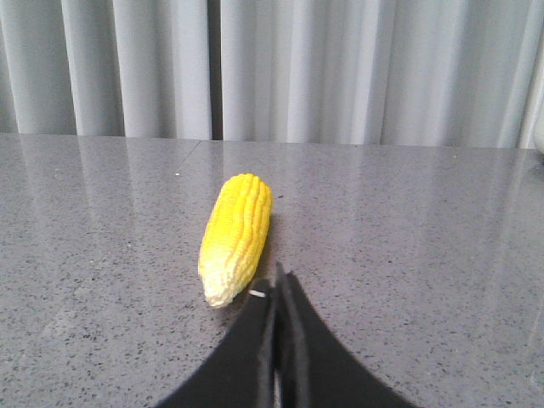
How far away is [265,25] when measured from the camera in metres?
0.688

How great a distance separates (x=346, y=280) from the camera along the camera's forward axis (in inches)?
12.52

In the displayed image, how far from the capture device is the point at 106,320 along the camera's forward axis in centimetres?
26.9

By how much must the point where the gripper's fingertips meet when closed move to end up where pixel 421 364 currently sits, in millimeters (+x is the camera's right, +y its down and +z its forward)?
(83, 64, 123)

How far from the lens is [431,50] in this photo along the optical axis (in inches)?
26.85

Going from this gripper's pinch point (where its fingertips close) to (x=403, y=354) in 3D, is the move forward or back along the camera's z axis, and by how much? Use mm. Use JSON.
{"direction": "forward", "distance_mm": 130}

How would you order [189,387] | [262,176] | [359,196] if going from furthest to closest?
[262,176]
[359,196]
[189,387]

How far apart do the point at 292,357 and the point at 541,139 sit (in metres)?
0.690

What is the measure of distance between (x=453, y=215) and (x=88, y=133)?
24.18 inches

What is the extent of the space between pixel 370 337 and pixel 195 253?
16.0 centimetres

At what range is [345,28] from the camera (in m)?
0.674

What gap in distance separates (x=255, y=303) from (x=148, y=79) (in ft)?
2.316

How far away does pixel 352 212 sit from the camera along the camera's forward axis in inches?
17.55

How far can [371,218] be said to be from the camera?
1.410 ft

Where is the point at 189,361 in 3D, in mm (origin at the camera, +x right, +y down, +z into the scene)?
(-45, 94, 237)

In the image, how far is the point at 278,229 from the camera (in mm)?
401

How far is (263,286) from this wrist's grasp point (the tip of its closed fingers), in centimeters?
0.8

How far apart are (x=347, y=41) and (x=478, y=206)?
0.351 meters

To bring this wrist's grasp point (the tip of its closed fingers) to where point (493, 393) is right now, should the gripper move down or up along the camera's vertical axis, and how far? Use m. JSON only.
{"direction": "down", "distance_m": 0.072}

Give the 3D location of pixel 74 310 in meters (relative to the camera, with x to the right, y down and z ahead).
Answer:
(-0.129, 0.077, 0.279)

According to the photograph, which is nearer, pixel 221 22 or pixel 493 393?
pixel 493 393

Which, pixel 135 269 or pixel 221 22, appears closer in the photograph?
pixel 135 269

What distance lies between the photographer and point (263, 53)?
703mm

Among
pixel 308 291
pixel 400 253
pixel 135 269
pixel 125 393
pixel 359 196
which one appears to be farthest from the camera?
pixel 359 196

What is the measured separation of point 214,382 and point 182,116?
2.341 feet

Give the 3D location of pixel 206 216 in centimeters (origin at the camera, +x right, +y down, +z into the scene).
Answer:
(-6.5, 2.3, 42.8)

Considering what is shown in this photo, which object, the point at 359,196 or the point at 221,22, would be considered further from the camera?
the point at 221,22
